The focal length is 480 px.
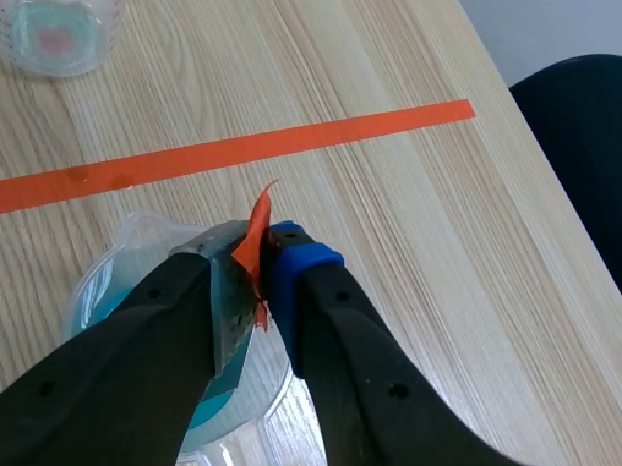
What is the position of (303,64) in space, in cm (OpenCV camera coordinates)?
(-0.7, -13.6, 38.5)

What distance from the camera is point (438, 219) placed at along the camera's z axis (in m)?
0.385

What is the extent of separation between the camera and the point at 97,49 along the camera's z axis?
0.294 meters

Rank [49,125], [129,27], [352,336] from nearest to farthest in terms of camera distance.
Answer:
[352,336] → [49,125] → [129,27]

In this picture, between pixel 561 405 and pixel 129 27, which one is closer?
pixel 129 27

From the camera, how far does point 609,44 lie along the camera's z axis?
0.949 m

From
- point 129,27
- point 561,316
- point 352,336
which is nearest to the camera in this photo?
point 352,336

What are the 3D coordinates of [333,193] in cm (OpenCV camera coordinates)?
(1.7, -2.9, 35.4)

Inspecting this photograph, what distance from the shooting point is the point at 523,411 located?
35.4cm

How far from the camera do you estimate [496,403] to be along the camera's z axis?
34.8 centimetres

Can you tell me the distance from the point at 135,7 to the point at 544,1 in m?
0.851

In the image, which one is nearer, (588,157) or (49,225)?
(49,225)

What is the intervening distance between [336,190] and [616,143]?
0.968ft

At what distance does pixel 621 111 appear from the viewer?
45.0cm

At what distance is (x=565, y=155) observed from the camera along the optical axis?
1.586 feet

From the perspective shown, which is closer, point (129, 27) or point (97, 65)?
point (97, 65)

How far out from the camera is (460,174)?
41.3 cm

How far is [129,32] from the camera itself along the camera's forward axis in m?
0.332

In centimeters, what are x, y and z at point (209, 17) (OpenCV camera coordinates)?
(-7.8, -16.5, 36.5)

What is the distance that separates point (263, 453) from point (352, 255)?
0.142 m

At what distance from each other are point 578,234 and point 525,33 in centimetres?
69.3

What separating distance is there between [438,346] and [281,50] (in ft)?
0.846

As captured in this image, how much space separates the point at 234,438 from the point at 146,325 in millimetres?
217
